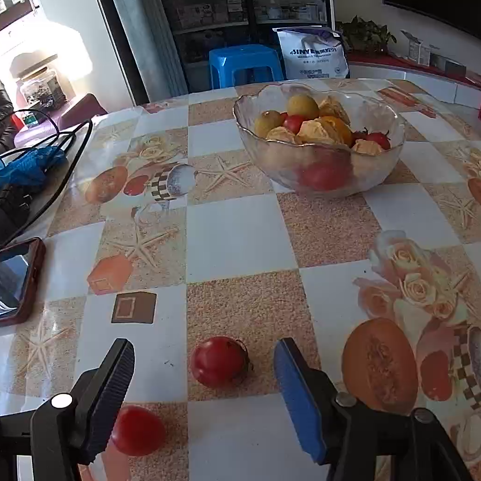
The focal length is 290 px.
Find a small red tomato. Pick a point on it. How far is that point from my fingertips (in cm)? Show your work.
Where the fingertips would meet: at (202, 346), depth ≈ 13.1 cm
Small red tomato: at (220, 362), depth ≈ 11.1 cm
Ahead = object depth − fingertip depth = 11.1 − 13.1 = -2.0 cm
Right of the fingertips ≈ 0.7 cm
Down from the fingertips ≈ 0.1 cm
Total distance = √(ahead² + right² + down²) = √((-2.0)² + 0.7² + 0.1²) = 2.1 cm
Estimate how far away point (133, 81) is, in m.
1.062
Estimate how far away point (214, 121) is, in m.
0.269
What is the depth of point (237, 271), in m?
0.157
